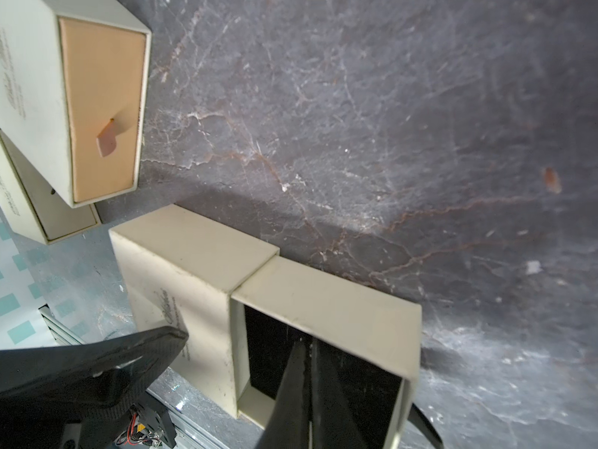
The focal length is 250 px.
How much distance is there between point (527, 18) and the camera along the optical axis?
61 millimetres

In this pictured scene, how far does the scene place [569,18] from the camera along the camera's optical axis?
57 mm

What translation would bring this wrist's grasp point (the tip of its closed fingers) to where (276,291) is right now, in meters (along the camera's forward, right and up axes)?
(0.010, -0.013, 0.022)

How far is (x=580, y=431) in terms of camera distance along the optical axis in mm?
88

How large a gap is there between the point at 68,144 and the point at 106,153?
17 mm

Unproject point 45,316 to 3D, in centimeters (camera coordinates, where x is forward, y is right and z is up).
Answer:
(55.7, -53.9, -18.2)

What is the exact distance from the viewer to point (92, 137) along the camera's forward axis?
5.20 inches

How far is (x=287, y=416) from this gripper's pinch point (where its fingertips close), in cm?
3.3

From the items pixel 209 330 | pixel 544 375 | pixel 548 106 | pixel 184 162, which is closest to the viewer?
pixel 548 106

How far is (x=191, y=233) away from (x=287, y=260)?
54mm

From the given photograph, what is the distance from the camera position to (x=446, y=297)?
0.321 ft

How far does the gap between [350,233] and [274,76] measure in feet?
0.228

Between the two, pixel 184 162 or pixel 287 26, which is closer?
pixel 287 26

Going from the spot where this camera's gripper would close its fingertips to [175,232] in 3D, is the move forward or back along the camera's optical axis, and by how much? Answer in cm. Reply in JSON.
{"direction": "forward", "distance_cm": 3.8}

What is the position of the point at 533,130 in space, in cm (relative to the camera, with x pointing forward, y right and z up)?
(6.8, 6.6, 2.5)

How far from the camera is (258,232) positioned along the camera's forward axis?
13.9cm

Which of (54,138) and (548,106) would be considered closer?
(548,106)

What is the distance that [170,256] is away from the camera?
0.387 ft

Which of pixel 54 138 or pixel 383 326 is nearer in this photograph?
pixel 383 326

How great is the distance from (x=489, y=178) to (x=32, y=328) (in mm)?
825

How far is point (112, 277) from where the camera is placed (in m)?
0.265

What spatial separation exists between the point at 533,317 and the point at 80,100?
203 millimetres

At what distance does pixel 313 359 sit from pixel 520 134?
0.295 feet

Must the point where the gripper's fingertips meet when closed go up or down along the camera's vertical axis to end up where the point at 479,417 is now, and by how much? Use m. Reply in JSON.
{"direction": "down", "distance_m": 0.030}

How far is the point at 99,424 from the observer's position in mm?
145

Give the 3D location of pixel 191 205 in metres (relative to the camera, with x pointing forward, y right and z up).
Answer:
(0.162, -0.068, 0.011)

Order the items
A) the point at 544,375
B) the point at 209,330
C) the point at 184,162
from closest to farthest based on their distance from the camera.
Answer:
1. the point at 544,375
2. the point at 209,330
3. the point at 184,162
